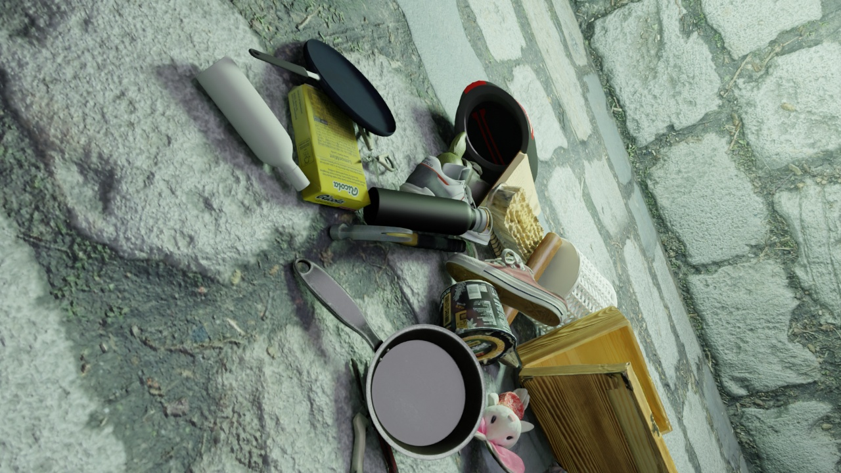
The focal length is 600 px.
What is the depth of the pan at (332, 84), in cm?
91.1
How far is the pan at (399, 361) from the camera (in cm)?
85.2
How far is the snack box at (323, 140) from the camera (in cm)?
91.8
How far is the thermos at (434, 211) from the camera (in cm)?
99.7
